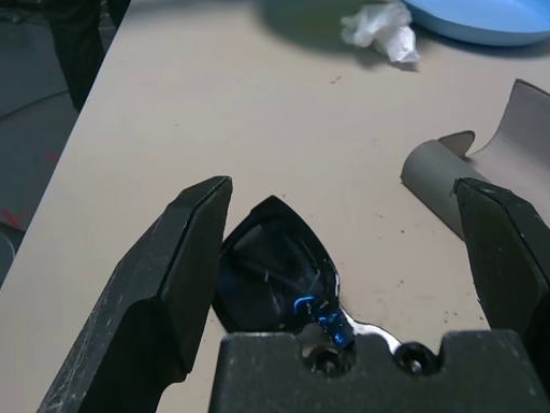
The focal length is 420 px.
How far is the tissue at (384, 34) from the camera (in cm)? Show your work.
Real size ≈ 5.9 cm
Endpoints: (345, 42), (412, 30)
Apparent size = √((412 - 345)² + (42 - 30)²) = 68 px
Depth = focal length · real size / apparent size = 420 · 5.9 / 68 = 36.4 cm
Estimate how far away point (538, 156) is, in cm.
26.0
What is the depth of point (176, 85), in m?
0.307
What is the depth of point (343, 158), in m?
0.261
